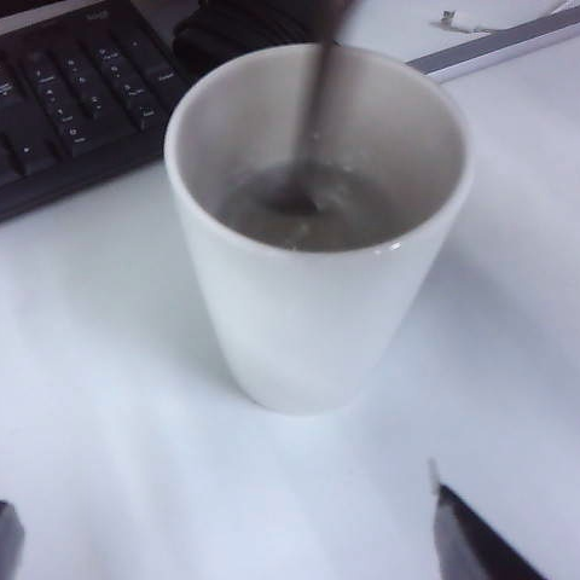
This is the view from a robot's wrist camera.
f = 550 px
Report fingertip-to-spoon seen at 317,115 range. I need it in inches.
4.9 inches.

